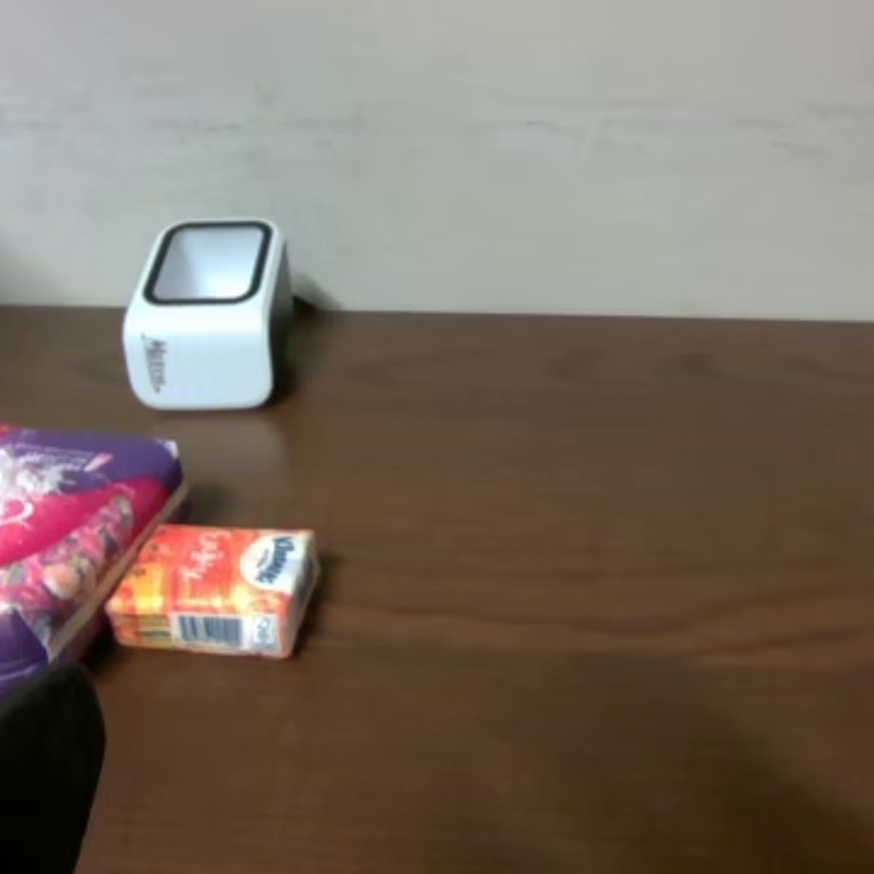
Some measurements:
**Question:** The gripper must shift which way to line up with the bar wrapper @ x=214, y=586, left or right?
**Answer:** Left

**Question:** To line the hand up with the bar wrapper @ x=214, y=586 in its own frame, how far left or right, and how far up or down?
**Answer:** Left: 10.5 cm / down: 11.0 cm

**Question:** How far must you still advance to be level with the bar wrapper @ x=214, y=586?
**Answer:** About 18.1 cm

